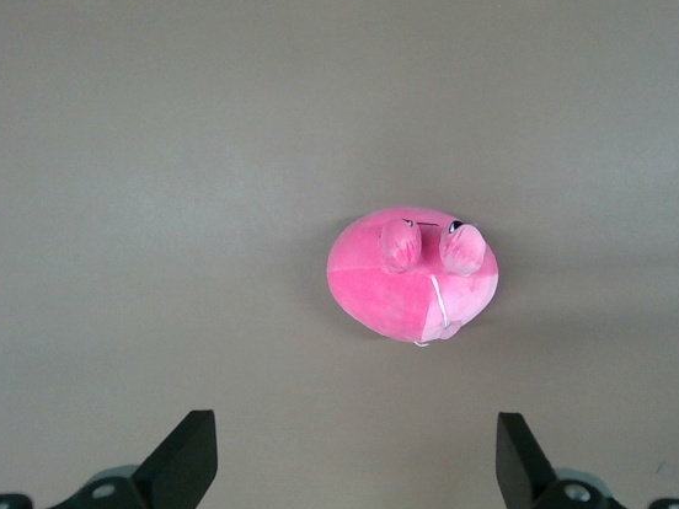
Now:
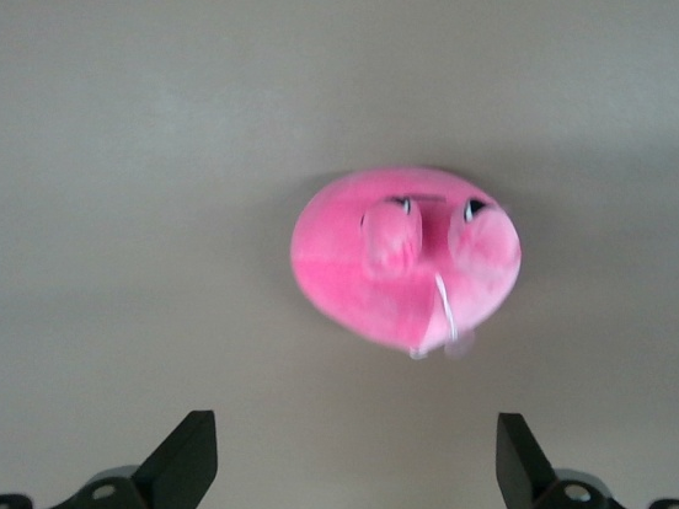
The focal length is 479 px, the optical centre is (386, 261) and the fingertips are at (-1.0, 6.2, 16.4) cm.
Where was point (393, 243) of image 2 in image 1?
[401, 243]
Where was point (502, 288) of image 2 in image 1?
[482, 290]
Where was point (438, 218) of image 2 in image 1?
[432, 237]
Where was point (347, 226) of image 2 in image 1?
[370, 243]
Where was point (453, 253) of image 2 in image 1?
[443, 259]
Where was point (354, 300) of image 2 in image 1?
[374, 298]
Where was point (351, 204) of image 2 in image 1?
[372, 228]
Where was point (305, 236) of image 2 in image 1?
[338, 255]
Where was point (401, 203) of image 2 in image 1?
[406, 221]
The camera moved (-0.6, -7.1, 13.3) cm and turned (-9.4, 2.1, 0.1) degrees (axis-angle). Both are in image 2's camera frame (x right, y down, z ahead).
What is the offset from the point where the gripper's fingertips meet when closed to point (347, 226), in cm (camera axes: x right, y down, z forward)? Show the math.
In image 1: (370, 243)
Lens distortion: small
Without the rotation = (370, 243) rotated by (9.4, -2.1, -0.1) degrees = (352, 163)
Shift in y = 163 - 226 = -63 px
Pixels from centre = 163 - 261 = -98 px
Depth = (focal length * move down - pixels from centre * move ahead) / shift = (479 * (-7.1) - (-98) * 13.3) / (-63) = (-3400.9 - (-1303.4)) / (-63) = -2097.5 / (-63) = 33.3 cm
Right of the camera = (x - centre x) * depth / focal length = (347 - 386) * 33.3 / 479 = -2.7 cm
Down from the camera = (y - centre y) * depth / focal length = (226 - 261) * 33.3 / 479 = -2.4 cm
From the fingertips = (right, down, depth) - fingertips = (-2.7, -2.4, 33.3) - (-1.0, 6.2, 16.4) = (-1.7, -8.6, 16.9) cm
Between the fingers? no
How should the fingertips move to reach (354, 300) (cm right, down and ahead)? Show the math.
In image 1: (374, 298)
Lens distortion: small
Without the rotation = (374, 298) rotated by (9.4, -2.1, -0.1) degrees = (356, 219)
Shift in y = 219 - 300 = -81 px
Pixels from centre = 219 - 261 = -42 px
Depth = (focal length * move down - pixels from centre * move ahead) / shift = (479 * (-7.1) - (-42) * 13.3) / (-81) = (-3400.9 - (-558.6)) / (-81) = -2842.3 / (-81) = 35.1 cm
Right of the camera = (x - centre x) * depth / focal length = (354 - 386) * 35.1 / 479 = -2.3 cm
Down from the camera = (y - centre y) * depth / focal length = (300 - 261) * 35.1 / 479 = 2.9 cm
From the fingertips = (right, down, depth) - fingertips = (-2.3, 2.9, 35.1) - (-1.0, 6.2, 16.4) = (-1.3, -3.3, 18.7) cm
Between the fingers? no
